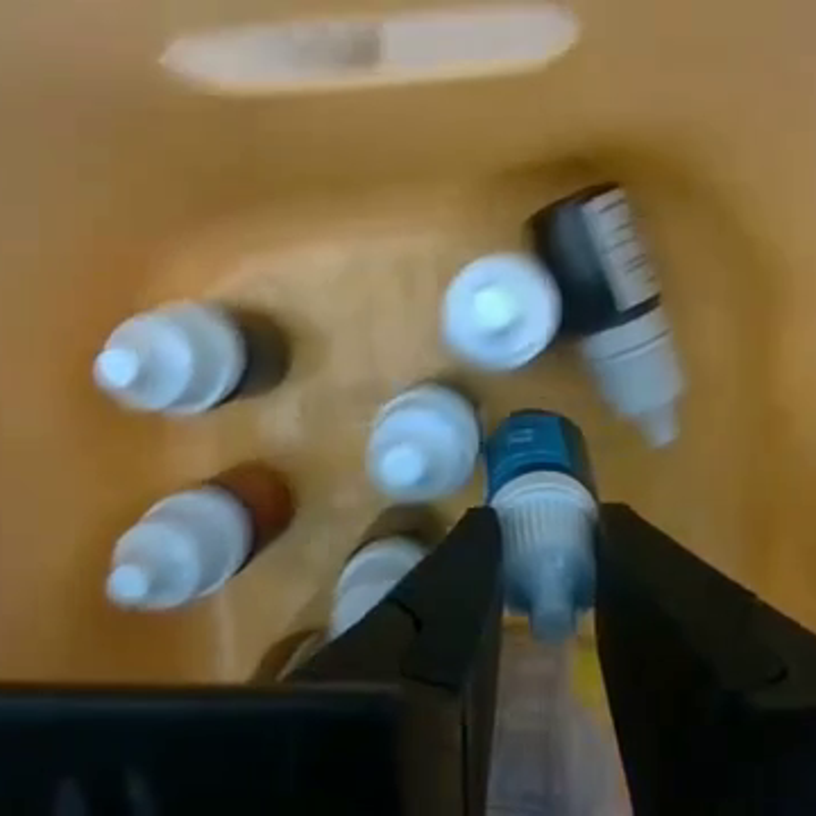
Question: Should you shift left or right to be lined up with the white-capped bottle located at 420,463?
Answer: For the white-capped bottle located at 420,463, it's left.

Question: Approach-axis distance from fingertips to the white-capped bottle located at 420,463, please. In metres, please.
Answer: 0.005 metres more.

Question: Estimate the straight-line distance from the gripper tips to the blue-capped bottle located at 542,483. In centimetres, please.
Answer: Around 1.1 centimetres to the blue-capped bottle located at 542,483.

